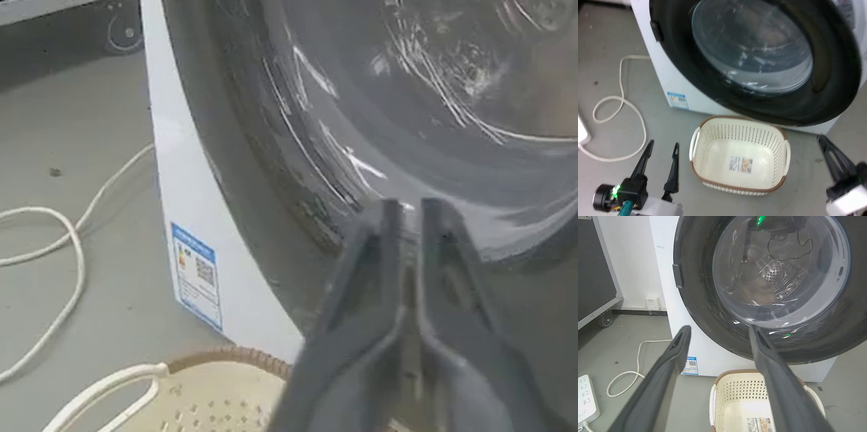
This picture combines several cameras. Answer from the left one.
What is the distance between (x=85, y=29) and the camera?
1.46 m

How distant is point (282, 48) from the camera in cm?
48.5

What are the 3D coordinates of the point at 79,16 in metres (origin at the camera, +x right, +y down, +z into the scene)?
(-0.412, -0.400, 1.450)

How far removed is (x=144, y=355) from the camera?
2.548 ft

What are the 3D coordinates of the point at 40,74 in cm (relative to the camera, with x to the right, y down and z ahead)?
(-45.6, -26.7, 136.9)

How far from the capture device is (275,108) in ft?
1.60

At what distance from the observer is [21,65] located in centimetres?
140.1

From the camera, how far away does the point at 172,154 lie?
0.67 meters

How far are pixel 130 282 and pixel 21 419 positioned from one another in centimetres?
20.7

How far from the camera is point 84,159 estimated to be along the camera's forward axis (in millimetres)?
1112

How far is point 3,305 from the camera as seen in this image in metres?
0.85

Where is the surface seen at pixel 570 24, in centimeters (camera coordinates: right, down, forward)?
(15.1, -10.3, 35.7)

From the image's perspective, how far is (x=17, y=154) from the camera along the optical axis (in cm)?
112.2
